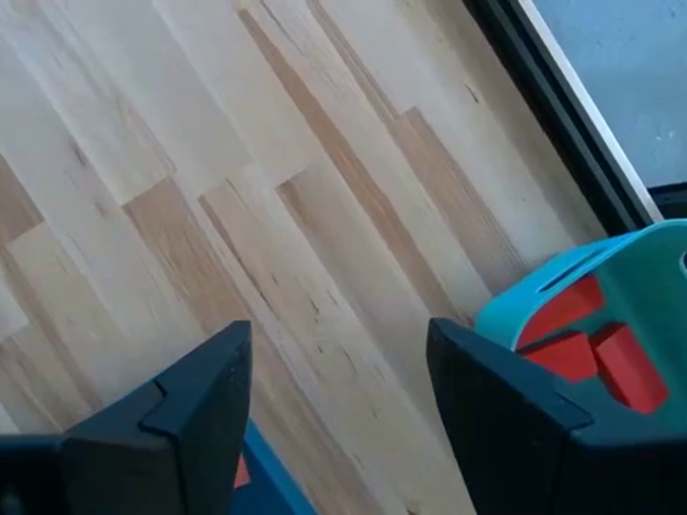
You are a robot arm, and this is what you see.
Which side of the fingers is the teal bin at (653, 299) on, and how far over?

right by 23.0 centimeters

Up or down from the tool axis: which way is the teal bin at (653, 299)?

down

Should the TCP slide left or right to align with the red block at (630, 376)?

right

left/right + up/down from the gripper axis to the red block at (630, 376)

right by 21.6 centimeters, down by 13.2 centimeters

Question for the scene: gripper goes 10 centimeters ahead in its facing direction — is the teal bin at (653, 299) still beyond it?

yes

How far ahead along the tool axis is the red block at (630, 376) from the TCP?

17.5 centimeters

